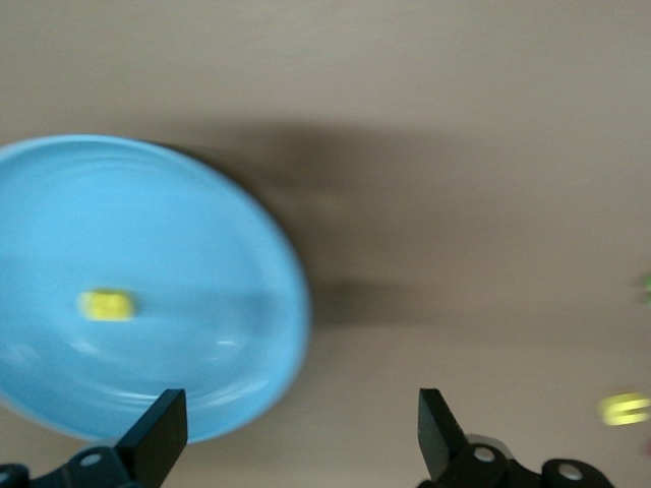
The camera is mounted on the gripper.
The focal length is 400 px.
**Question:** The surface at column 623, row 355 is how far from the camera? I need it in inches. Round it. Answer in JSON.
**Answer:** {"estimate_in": 11}

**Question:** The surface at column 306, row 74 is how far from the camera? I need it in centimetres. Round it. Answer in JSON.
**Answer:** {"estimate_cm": 20}

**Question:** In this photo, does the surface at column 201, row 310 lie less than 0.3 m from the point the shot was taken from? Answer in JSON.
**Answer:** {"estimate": true}

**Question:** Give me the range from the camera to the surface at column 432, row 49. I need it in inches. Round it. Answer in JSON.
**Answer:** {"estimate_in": 8}

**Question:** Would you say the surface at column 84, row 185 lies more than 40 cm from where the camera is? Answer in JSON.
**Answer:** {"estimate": false}

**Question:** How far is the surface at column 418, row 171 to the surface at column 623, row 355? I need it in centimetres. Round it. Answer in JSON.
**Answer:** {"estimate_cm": 21}

